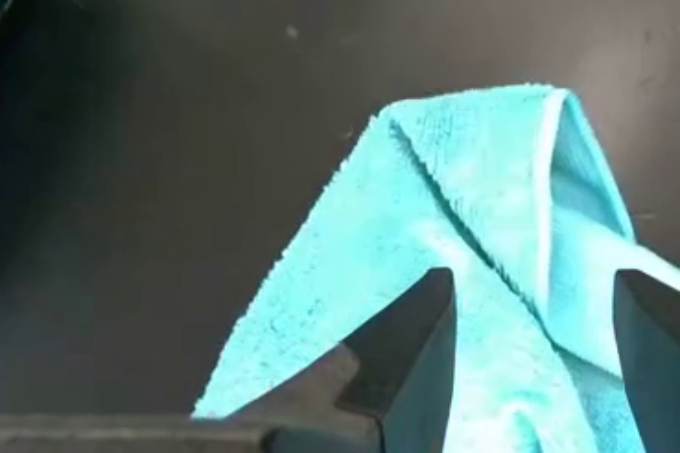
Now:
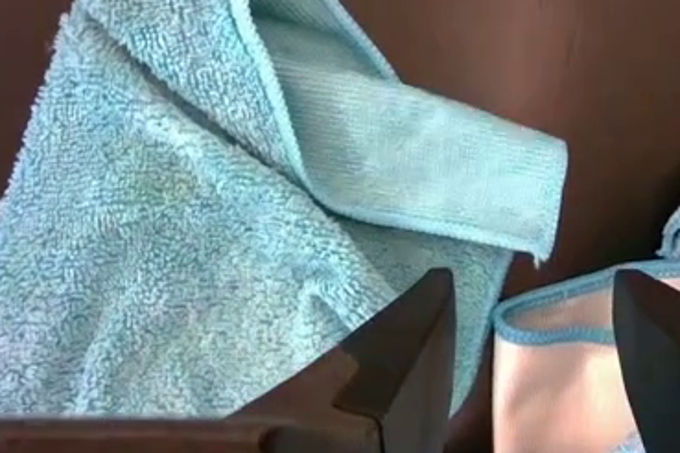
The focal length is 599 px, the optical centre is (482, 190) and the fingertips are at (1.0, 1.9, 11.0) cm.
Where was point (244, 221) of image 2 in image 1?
[477, 333]
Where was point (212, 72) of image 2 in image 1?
[494, 205]
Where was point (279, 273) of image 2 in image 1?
[491, 382]
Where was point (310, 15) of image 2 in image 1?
[577, 166]
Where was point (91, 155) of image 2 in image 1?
[366, 244]
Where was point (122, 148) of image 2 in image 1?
[394, 245]
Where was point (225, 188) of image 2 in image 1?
[474, 304]
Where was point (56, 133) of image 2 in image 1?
[341, 216]
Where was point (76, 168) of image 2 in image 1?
[351, 251]
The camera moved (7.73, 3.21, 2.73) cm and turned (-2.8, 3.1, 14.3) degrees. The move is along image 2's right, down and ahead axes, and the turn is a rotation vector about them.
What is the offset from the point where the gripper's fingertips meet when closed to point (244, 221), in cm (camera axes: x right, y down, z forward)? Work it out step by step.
Same point in image 1: (477, 333)
Lens distortion: small
With the camera's turn undone = (477, 333) rotated by (2.8, -3.1, -14.3) degrees = (477, 304)
Shift in x = 477 - 244 = 233 px
Pixels from centre = 477 - 482 = -5 px
Depth = (focal length * move right - pixels from centre * move ahead) / shift = (599 * 7.73 - (-5) * 2.73) / 233 = (4630.27 - (-13.65)) / 233 = 4643.92 / 233 = 19.9 cm
Right of the camera = (x - centre x) * depth / focal length = (244 - 482) * 19.9 / 599 = -7.9 cm
Down from the camera = (y - centre y) * depth / focal length = (221 - 190) * 19.9 / 599 = 1.0 cm
Offset = (right, down, depth) - fingertips = (-7.9, 1.0, 19.9) - (1.0, 1.9, 11.0) = (-8.9, -0.9, 8.9) cm
If I closed now, would that point be between the fingertips? no
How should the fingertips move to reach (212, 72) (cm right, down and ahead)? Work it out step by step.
Same point in image 1: (494, 205)
Lens distortion: small
With the camera's turn undone = (494, 205) rotated by (2.8, -3.1, -14.3) degrees = (462, 177)
Shift in x = 462 - 212 = 250 px
Pixels from centre = 462 - 482 = -20 px
Depth = (focal length * move right - pixels from centre * move ahead) / shift = (599 * 7.73 - (-20) * 2.73) / 250 = (4630.27 - (-54.6)) / 250 = 4684.87 / 250 = 18.7 cm
Right of the camera = (x - centre x) * depth / focal length = (212 - 482) * 18.7 / 599 = -8.4 cm
Down from the camera = (y - centre y) * depth / focal length = (72 - 190) * 18.7 / 599 = -3.7 cm
Offset = (right, down, depth) - fingertips = (-8.4, -3.7, 18.7) - (1.0, 1.9, 11.0) = (-9.4, -5.6, 7.7) cm
If I closed now, would that point be between the fingertips? no
